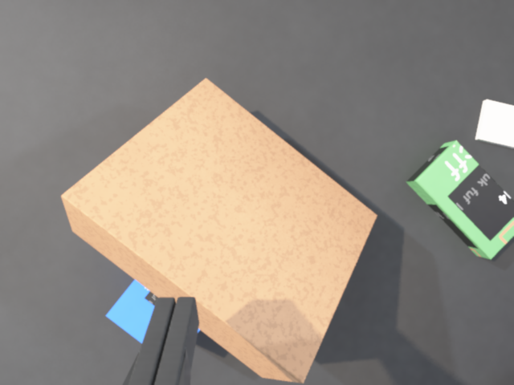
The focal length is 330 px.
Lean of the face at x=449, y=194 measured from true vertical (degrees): 90
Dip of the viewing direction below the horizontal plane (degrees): 87
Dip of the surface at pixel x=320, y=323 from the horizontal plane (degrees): 31
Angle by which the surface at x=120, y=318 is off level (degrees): 0
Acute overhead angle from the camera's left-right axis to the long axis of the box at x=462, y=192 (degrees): 46
